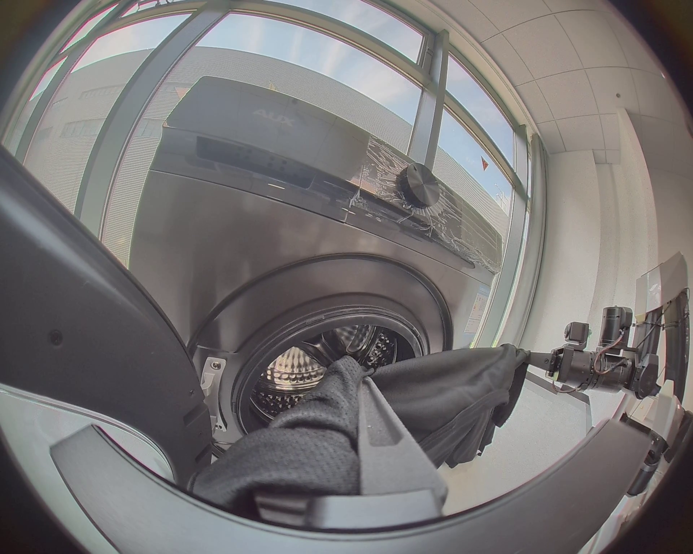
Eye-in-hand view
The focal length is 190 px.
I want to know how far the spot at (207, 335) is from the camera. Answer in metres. 0.165 m.
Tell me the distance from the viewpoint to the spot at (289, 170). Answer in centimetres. 16.0 cm.
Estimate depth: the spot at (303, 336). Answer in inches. 8.1 in.
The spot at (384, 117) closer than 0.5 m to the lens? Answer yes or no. No.
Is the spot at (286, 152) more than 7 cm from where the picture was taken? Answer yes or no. Yes.
